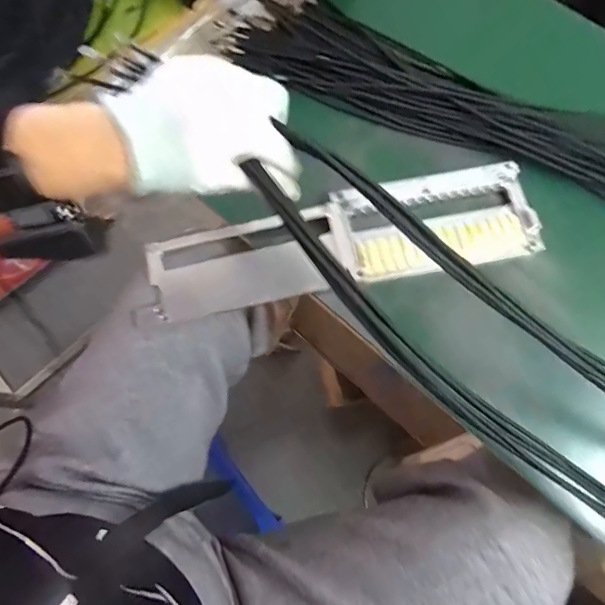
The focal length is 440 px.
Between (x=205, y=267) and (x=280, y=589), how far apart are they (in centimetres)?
32.4

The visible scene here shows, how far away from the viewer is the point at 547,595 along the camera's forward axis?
0.359 m

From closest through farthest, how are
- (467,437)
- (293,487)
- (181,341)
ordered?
(181,341)
(467,437)
(293,487)

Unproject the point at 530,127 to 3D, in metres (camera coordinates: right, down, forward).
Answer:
(0.245, -0.188, 0.472)

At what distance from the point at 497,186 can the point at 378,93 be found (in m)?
0.168

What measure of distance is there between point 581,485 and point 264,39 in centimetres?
55.3

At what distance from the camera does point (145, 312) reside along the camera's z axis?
432mm

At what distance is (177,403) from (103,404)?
0.251 feet

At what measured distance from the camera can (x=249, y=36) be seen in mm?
521

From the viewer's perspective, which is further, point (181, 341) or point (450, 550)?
point (181, 341)

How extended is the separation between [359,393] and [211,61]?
0.719 meters

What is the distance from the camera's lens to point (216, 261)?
44.6 cm

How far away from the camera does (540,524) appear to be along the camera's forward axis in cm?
37.6

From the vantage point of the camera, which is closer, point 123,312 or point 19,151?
point 19,151

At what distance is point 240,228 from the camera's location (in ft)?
1.466

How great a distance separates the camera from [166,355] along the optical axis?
441mm

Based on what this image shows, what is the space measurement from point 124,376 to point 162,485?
0.416 feet

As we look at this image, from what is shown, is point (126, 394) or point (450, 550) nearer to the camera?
point (450, 550)

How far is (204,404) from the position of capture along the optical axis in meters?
0.474

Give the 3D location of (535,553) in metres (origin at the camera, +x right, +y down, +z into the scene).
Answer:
(0.194, 0.209, 0.366)

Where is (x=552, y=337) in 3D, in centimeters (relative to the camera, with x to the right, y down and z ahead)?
(20.2, 2.9, 35.4)

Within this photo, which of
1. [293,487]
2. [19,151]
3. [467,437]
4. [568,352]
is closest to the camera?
[19,151]

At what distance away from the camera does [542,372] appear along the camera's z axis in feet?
1.582
